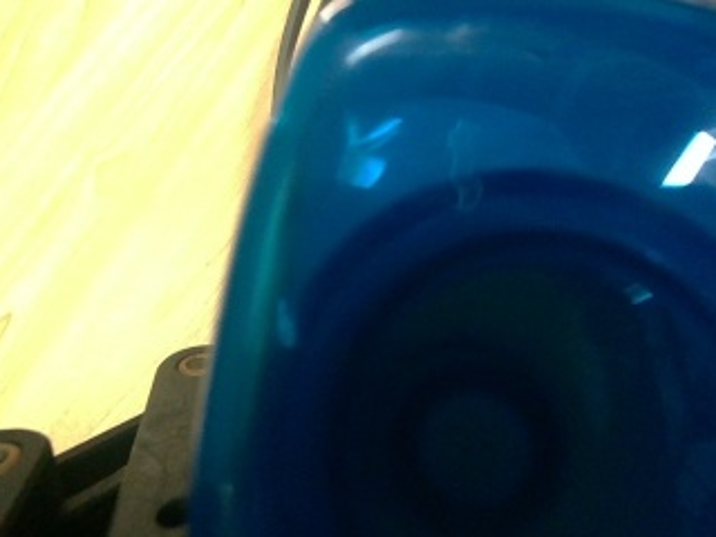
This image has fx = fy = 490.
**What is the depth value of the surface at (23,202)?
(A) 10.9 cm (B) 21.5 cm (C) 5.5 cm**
(B)

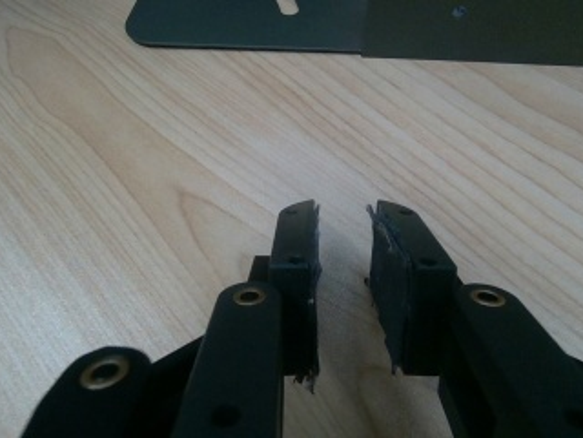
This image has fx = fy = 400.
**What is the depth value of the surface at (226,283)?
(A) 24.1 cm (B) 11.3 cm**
(B)

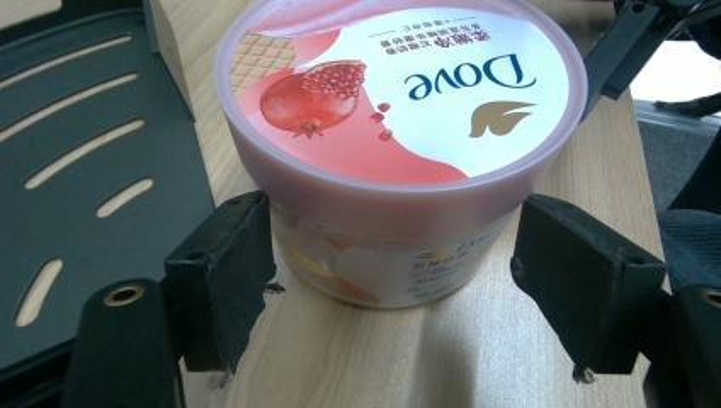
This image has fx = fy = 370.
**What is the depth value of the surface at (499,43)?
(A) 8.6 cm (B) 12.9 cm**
(A)

